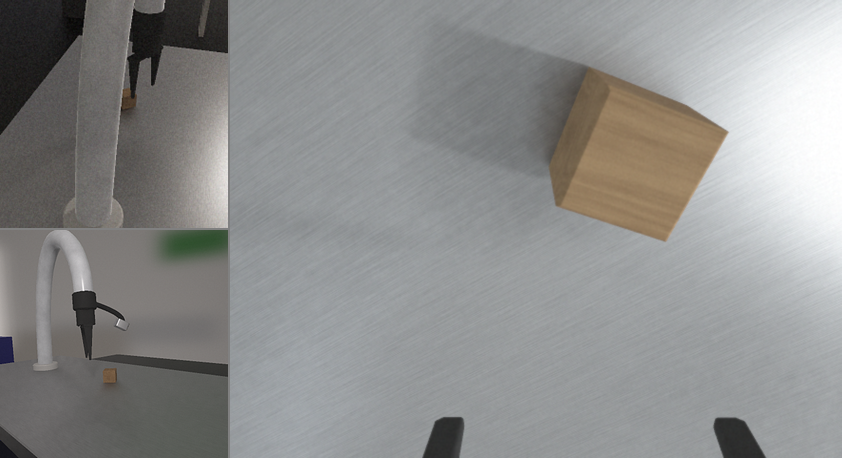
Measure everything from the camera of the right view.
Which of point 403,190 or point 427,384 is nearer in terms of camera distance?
point 403,190

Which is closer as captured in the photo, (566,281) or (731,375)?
(566,281)

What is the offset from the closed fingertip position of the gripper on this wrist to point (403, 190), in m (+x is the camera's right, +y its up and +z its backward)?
(-0.058, 0.062, -0.039)

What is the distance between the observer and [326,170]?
14.5 centimetres

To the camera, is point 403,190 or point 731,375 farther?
point 731,375

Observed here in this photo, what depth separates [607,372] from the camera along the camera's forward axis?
191mm

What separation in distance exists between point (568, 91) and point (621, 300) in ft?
0.27

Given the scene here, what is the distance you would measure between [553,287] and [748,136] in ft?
0.28

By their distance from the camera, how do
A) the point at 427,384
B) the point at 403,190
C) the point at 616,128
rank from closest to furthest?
the point at 616,128, the point at 403,190, the point at 427,384

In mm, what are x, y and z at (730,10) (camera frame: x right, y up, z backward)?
(56, 63, -127)

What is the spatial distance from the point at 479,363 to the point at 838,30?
171mm

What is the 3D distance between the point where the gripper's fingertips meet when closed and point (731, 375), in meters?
0.11

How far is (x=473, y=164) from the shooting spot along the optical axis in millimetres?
146

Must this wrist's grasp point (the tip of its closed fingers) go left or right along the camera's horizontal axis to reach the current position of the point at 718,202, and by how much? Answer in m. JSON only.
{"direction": "right", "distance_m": 0.051}

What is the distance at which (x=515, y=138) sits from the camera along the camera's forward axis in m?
0.14

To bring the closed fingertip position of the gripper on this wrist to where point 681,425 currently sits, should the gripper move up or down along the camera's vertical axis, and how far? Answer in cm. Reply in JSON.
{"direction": "down", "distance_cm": 4.5}

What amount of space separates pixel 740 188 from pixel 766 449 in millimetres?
146

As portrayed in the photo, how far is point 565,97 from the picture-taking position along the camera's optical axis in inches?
5.39

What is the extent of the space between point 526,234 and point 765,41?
0.10 meters

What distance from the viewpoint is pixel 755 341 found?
0.19 metres

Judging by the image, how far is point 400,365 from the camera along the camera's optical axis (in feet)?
0.61

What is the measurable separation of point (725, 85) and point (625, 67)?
0.03 m

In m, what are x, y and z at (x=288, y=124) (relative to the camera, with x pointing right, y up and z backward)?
(-0.077, 0.033, -0.138)

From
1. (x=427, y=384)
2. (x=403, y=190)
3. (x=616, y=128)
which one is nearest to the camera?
(x=616, y=128)

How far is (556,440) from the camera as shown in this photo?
0.21 metres

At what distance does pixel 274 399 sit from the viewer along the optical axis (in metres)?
0.19

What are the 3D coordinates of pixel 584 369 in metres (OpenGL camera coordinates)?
(0.021, -0.061, -0.190)
